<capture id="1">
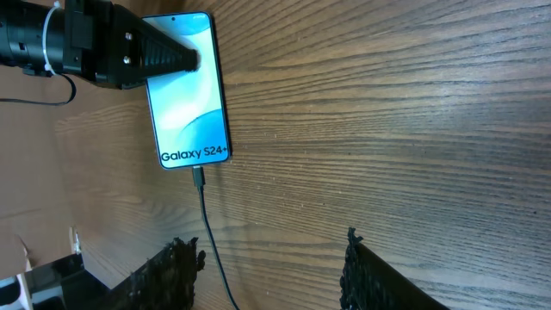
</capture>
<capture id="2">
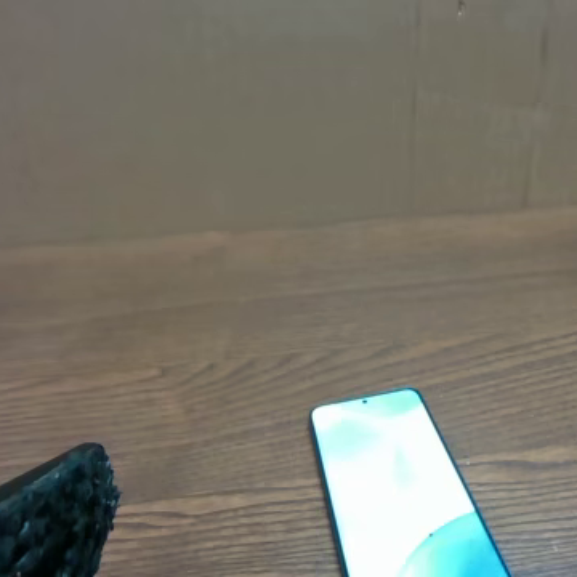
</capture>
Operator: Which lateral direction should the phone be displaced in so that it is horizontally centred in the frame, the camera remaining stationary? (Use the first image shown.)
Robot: Right.
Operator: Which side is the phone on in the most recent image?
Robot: Right.
